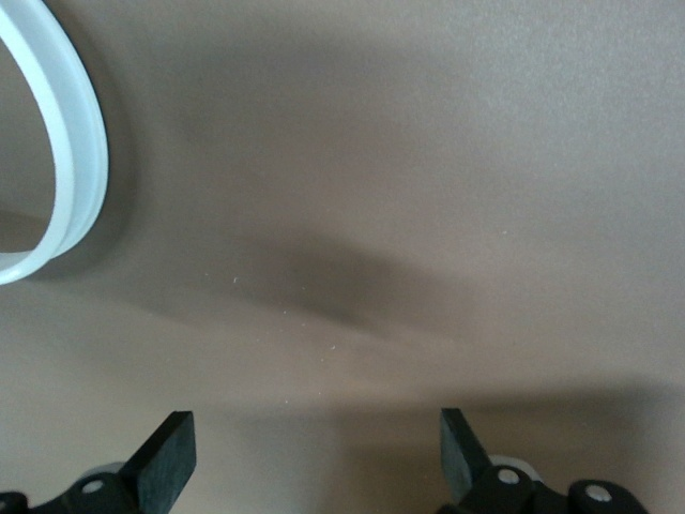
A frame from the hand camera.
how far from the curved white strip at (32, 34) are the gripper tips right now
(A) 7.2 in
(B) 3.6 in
A
